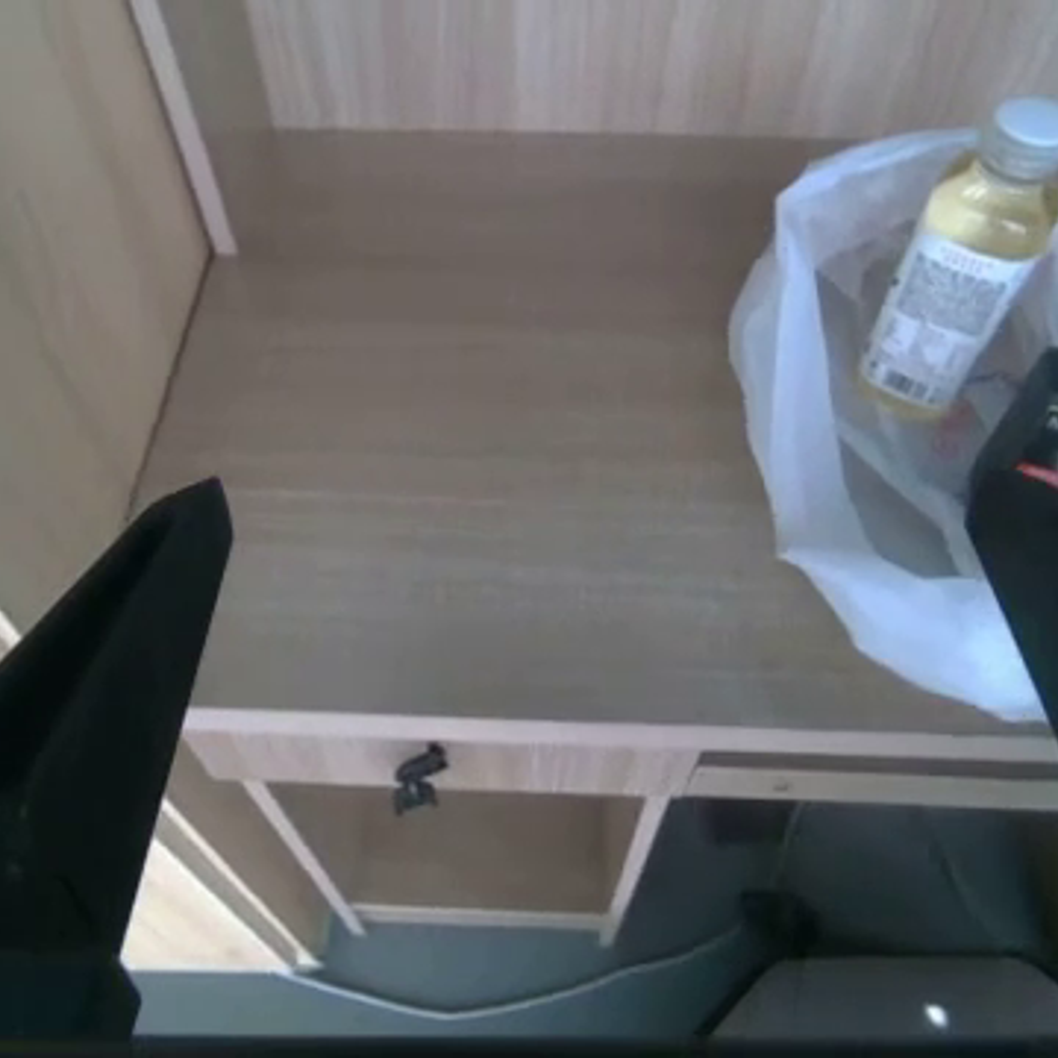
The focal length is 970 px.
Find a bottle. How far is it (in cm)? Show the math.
Position in the image: (991, 210)
Opposite edges: (894, 409), (1048, 102)
Apparent span = √((1048 − 894)² + (409 − 102)²) = 343 px
Actual span ≈ 17.1 cm
Distance from the camera = focal length × actual span ÷ apparent span = 970 × 17.1 ÷ 343 = 48.4 cm
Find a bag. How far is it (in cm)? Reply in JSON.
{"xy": [868, 471], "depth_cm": 51.6}
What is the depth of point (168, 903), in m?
0.769
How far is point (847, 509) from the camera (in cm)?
48.4
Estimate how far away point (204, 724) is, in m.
0.466
